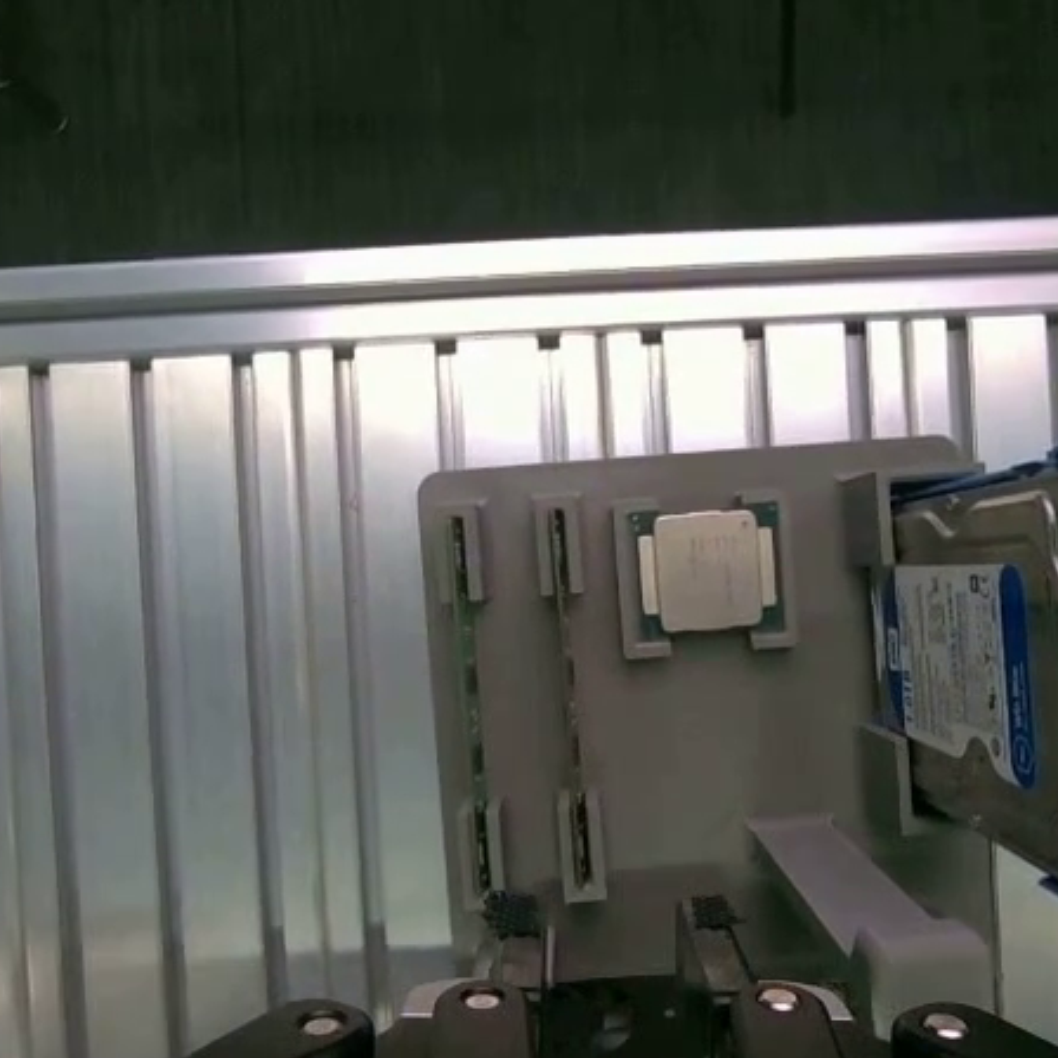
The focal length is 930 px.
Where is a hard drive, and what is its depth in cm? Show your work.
Location: (1037, 678)
Endpoints: (1037, 467), (1045, 869)
Span in pixels = √((1045 - 1037)² + (869 - 467)²) = 402 px
Actual span ≈ 10.2 cm
Distance from the camera = focal length · actual span / span in pixels = 930 · 10.2 / 402 = 23.6 cm
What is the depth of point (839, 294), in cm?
36.3
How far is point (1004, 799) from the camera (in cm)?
25.5
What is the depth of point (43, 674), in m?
0.36
